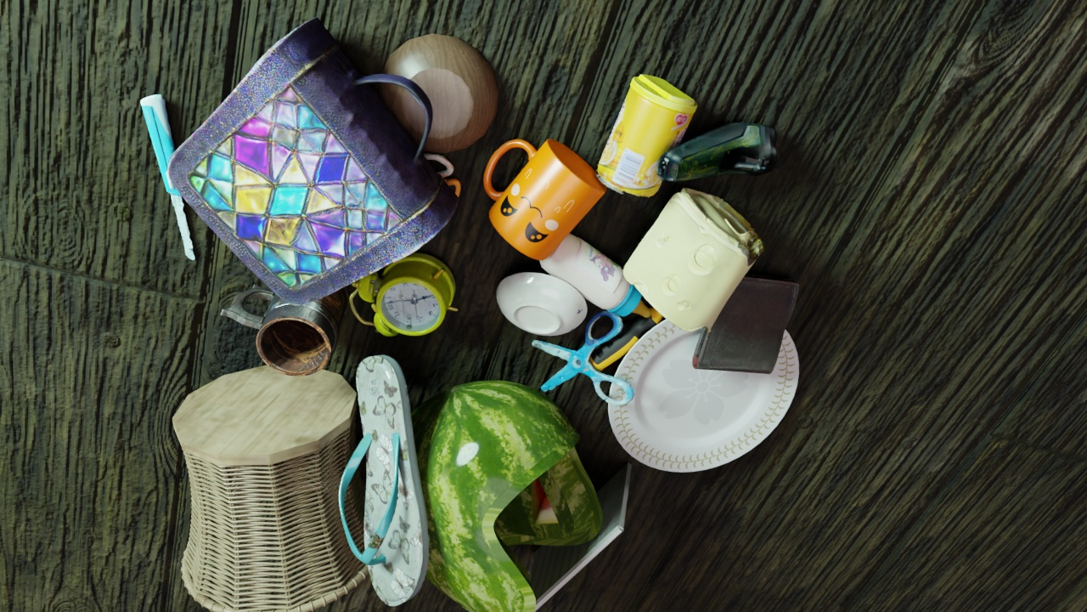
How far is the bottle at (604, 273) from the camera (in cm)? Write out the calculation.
Opposite edges: (558, 247), (657, 315)
Physical size across the line of sight ≈ 13.2 cm
Size in the image = √((657 - 558)² + (315 - 247)²) = 120 px
Focal length ≈ 780 px
Distance from the camera = focal length × physical size / size in the image = 780 × 13.2 / 120 = 85.8 cm
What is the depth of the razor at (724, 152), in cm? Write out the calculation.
Opposite edges: (658, 162), (776, 151)
Physical size across the line of sight ≈ 11.6 cm
Size in the image = √((776 - 658)² + (162 - 151)²) = 119 px
Distance from the camera = focal length × physical size / size in the image = 780 × 11.6 / 119 = 76.0 cm
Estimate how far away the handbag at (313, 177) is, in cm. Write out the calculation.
Opposite edges: (239, 82), (411, 254)
Physical size across the line of sight ≈ 22.6 cm
Size in the image = √((411 - 239)² + (254 - 82)²) = 243 px
Distance from the camera = focal length × physical size / size in the image = 780 × 22.6 / 243 = 72.5 cm
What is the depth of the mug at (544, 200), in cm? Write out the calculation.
Opposite edges: (572, 150), (498, 233)
Physical size across the line of sight ≈ 11.3 cm
Size in the image = √((572 - 498)² + (233 - 150)²) = 111 px
Distance from the camera = focal length × physical size / size in the image = 780 × 11.3 / 111 = 79.4 cm
